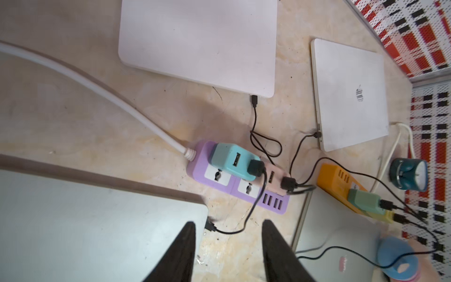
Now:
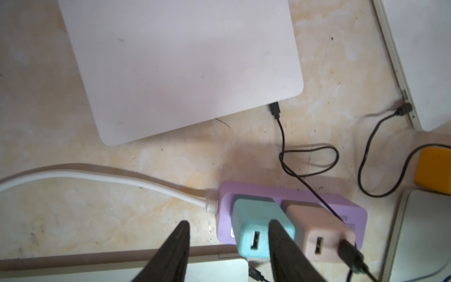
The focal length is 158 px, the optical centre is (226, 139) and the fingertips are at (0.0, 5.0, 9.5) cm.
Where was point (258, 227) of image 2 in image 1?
[239, 150]
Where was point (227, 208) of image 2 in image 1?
[206, 153]
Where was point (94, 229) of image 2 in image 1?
[59, 136]
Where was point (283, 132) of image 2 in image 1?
[256, 118]
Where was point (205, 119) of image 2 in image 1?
[209, 82]
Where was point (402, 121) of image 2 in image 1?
[315, 142]
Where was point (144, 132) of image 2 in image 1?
[160, 67]
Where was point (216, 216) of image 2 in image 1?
[192, 163]
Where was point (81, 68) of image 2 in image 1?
out of view
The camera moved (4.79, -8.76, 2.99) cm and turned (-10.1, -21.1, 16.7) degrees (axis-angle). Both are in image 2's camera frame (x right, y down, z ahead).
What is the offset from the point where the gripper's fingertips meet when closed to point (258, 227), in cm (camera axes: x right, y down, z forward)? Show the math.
Same point in image 1: (239, 150)
Lens distortion: small
Without the rotation = (239, 150) rotated by (10.1, 21.1, -16.7) degrees = (301, 108)
Parallax in y = 108 - 227 = -119 px
Pixels from centre = 108 - 139 = -31 px
Depth = (focal length * move down - pixels from centre * move ahead) / parallax = (158 * (-8.76) - (-31) * 2.99) / (-119) = (-1384.08 - (-92.69)) / (-119) = -1291.39 / (-119) = 10.9 cm
Right of the camera ~ 2.1 cm
Down from the camera ~ 5.7 cm
Offset = (right, down, depth) - fingertips = (2.1, 5.7, 10.9) - (0.0, 5.0, 9.5) = (2.1, 0.7, 1.4) cm
Between the fingers? maybe
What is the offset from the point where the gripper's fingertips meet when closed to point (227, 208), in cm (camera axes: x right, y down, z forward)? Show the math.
Same point in image 1: (206, 153)
Lens distortion: small
Without the rotation = (206, 153) rotated by (10.1, 21.1, -16.7) degrees = (265, 122)
Parallax in y = 122 - 208 = -86 px
Pixels from centre = 122 - 139 = -17 px
Depth = (focal length * move down - pixels from centre * move ahead) / parallax = (158 * (-8.76) - (-17) * 2.99) / (-86) = (-1384.08 - (-50.83)) / (-86) = -1333.25 / (-86) = 15.5 cm
Right of the camera ~ 0.1 cm
Down from the camera ~ 6.3 cm
Offset = (right, down, depth) - fingertips = (0.1, 6.3, 15.5) - (0.0, 5.0, 9.5) = (0.1, 1.3, 6.0) cm
Between the fingers? no
